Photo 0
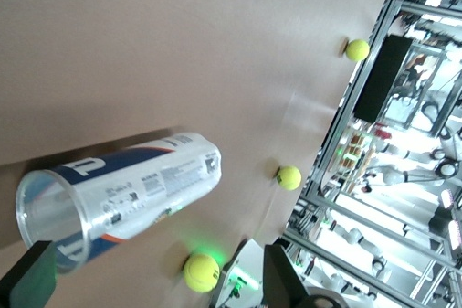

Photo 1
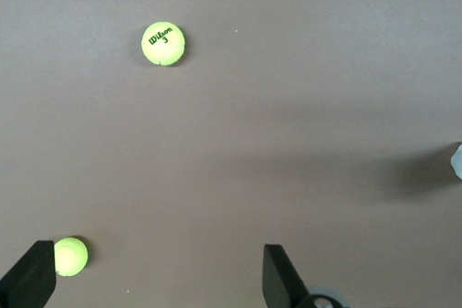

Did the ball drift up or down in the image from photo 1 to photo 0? Down
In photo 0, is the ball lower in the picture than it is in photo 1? Yes
